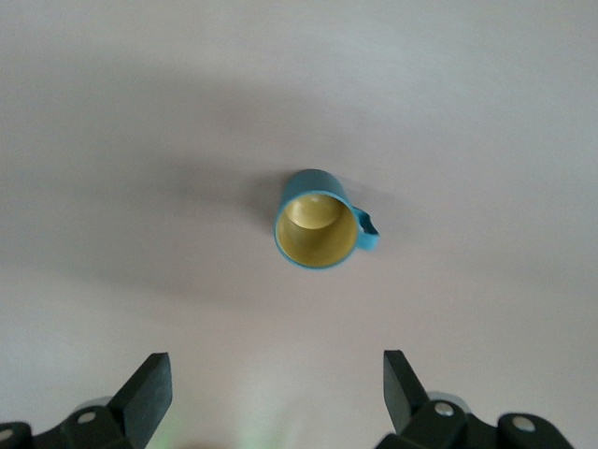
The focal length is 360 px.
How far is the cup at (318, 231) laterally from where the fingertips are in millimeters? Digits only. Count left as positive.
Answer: -34
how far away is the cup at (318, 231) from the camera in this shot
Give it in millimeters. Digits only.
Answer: 436
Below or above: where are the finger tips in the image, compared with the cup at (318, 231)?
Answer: below
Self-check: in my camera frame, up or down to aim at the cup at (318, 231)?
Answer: up
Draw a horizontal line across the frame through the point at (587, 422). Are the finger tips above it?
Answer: yes
